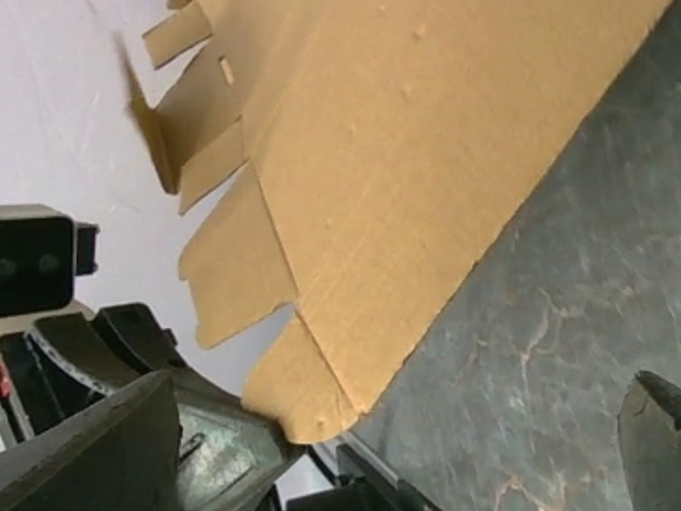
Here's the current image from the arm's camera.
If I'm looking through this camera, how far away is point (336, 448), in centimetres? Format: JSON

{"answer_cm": 66.3}

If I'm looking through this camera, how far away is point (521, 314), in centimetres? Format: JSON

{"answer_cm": 31.4}

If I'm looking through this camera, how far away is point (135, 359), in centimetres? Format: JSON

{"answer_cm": 31.5}

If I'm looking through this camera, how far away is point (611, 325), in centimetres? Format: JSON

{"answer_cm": 25.3}

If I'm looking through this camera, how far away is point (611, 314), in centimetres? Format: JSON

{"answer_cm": 25.2}

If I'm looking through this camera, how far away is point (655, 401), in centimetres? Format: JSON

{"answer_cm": 12.4}

